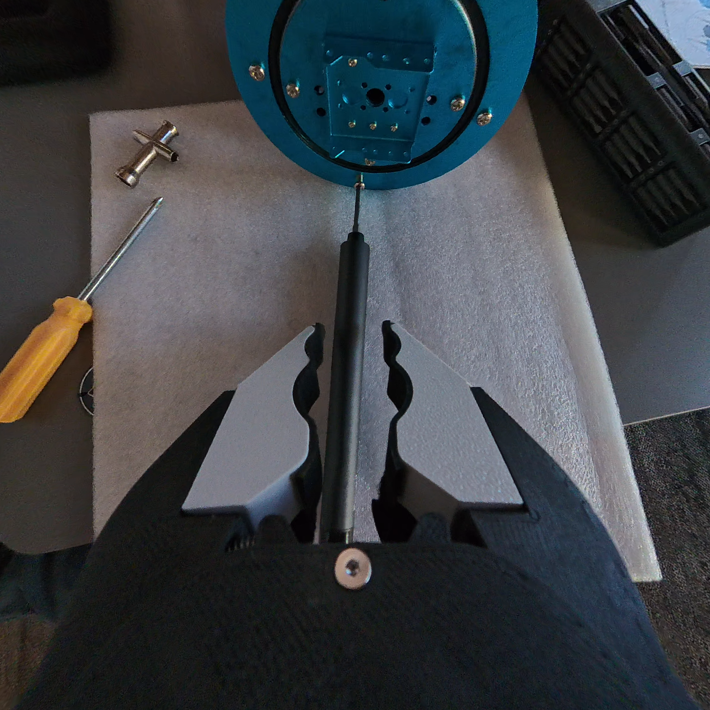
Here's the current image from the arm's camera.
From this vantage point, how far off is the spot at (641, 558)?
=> 16.0 centimetres
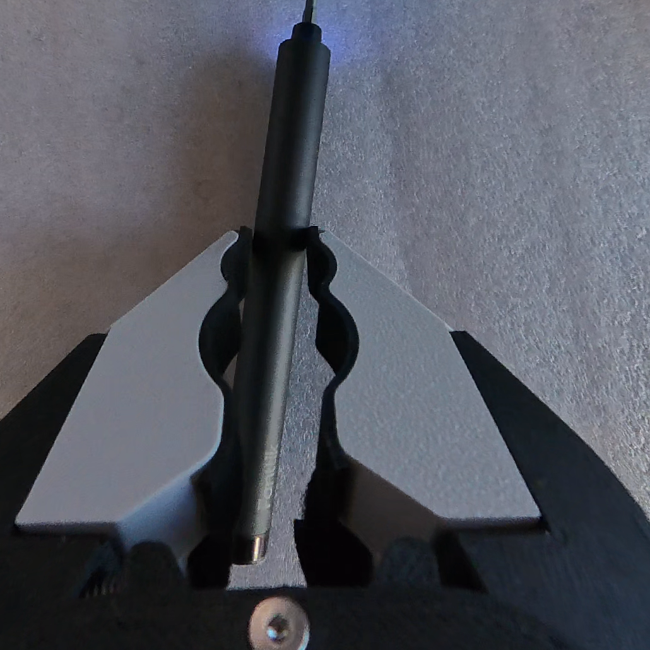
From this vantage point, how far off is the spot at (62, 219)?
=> 16.0 centimetres
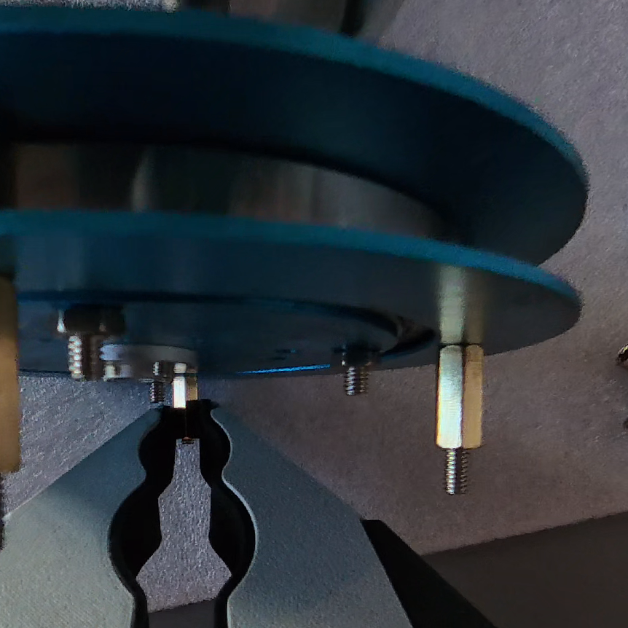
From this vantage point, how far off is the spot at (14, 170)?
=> 5.0 centimetres
